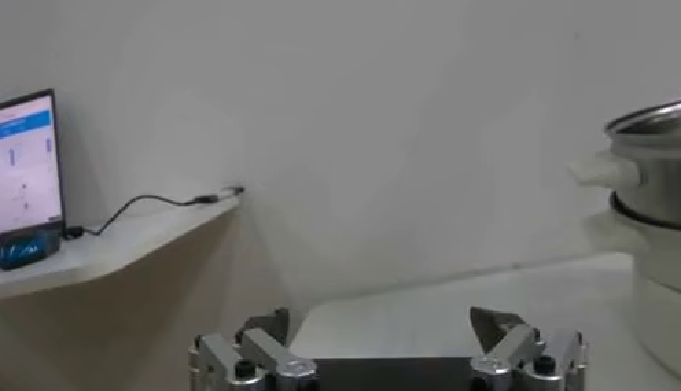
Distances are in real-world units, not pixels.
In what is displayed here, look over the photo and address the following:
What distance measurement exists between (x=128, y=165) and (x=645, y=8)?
0.84m

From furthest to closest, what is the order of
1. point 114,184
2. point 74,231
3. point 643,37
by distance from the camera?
point 114,184
point 74,231
point 643,37

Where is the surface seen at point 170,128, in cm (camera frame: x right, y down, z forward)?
(-28.5, -11.3, 77.3)

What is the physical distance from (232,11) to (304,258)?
411mm

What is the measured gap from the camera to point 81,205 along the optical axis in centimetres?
83.7

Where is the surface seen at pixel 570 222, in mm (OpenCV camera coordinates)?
(352, 42, 672)

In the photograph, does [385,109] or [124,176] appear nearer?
[385,109]

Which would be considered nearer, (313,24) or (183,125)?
(313,24)

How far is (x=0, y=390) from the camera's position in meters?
0.97

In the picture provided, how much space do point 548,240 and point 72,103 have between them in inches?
32.69

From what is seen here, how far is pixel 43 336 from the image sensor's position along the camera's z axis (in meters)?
0.92

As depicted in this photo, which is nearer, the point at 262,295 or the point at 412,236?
the point at 412,236

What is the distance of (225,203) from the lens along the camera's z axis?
0.72 m

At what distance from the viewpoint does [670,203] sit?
0.33 metres

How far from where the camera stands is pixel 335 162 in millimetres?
727

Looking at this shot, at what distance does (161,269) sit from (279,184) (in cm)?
28.4

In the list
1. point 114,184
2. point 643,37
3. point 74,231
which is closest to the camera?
point 643,37

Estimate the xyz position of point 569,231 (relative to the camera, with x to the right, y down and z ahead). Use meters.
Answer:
(0.351, 0.055, 0.675)

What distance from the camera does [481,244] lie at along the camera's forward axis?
0.71 metres

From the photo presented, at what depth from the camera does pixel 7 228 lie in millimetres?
770

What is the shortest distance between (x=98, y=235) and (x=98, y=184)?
0.21 meters

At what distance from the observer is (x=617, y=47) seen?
615 millimetres

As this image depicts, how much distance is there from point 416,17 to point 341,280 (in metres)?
0.43
